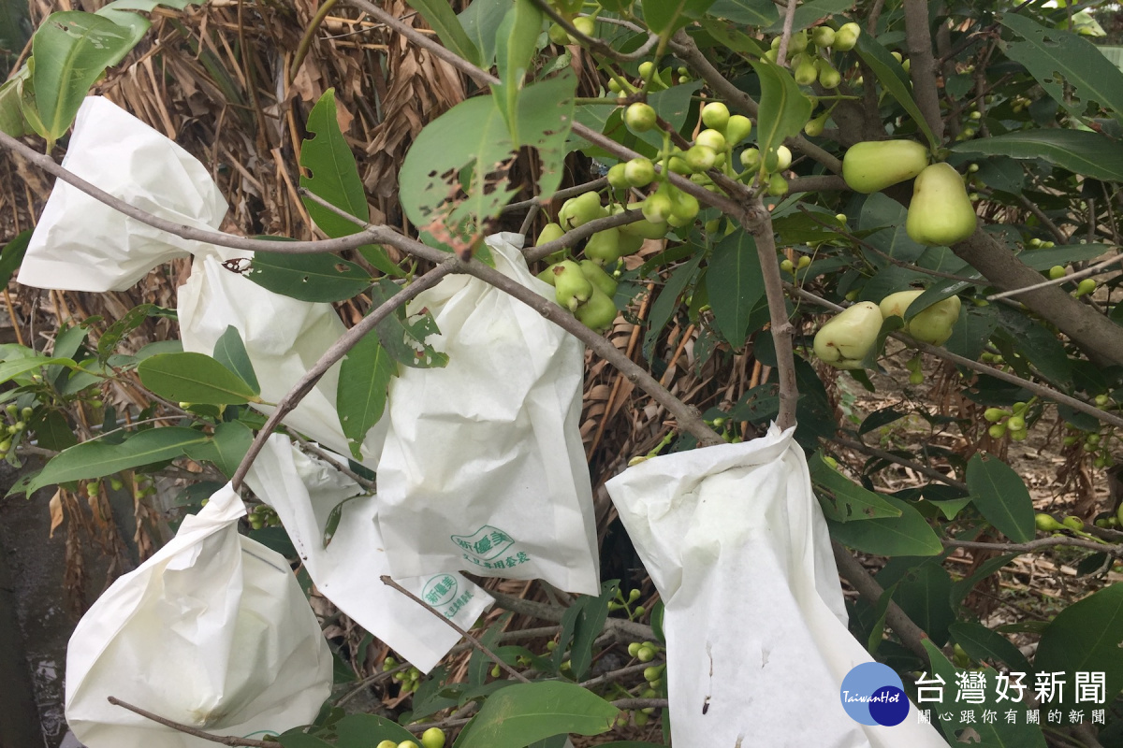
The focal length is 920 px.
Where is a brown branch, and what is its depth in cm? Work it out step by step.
Pixel: (456, 629)
Edges: (383, 574), (529, 682)
Apparent size = sqrt((529 - 383)^2 + (682 - 574)^2) = 182 px
Real size ≈ 15.4 cm
Depth = focal length * real size / apparent size = 920 * 15.4 / 182 = 77.8 cm
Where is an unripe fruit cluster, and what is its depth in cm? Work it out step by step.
Pixel: (868, 326)
Edges: (813, 346), (959, 308)
Apparent size = sqrt((959 - 813)^2 + (346 - 308)^2) = 151 px
Real size ≈ 11.8 cm
Depth = focal length * real size / apparent size = 920 * 11.8 / 151 = 71.9 cm
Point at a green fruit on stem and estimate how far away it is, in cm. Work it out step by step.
Pixel: (882, 164)
Edges: (842, 173), (926, 153)
Apparent size = sqrt((926 - 842)^2 + (173 - 153)^2) = 86 px
Real size ≈ 6.3 cm
Depth = focal length * real size / apparent size = 920 * 6.3 / 86 = 67.4 cm
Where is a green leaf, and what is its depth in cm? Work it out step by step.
Pixel: (117, 455)
Edges: (29, 482), (209, 438)
Apparent size = sqrt((209 - 29)^2 + (482 - 438)^2) = 185 px
Real size ≈ 15.8 cm
Depth = focal length * real size / apparent size = 920 * 15.8 / 185 = 78.6 cm
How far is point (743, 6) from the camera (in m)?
0.671
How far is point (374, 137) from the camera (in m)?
1.099
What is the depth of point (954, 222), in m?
0.648
